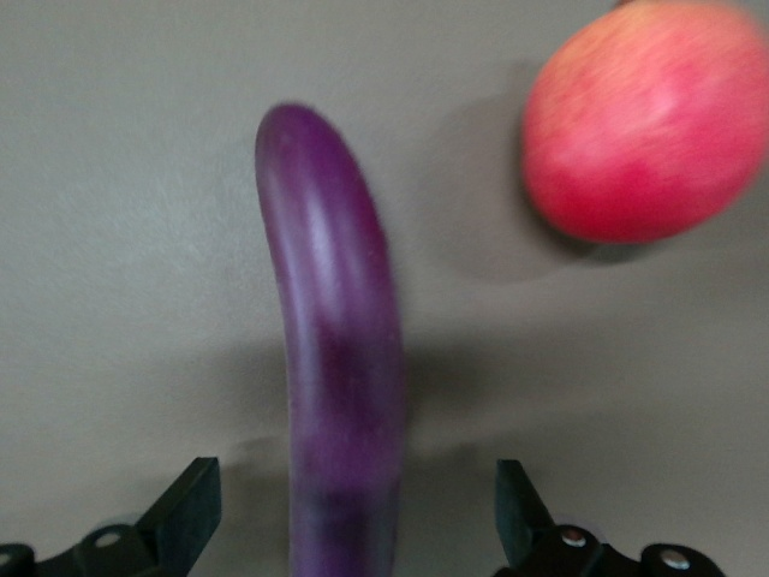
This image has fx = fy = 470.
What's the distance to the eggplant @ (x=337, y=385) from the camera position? ~145 millimetres.
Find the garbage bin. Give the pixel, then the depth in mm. The camera can't see the garbage bin from here.
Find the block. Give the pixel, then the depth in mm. I don't see the block anywhere in the frame.
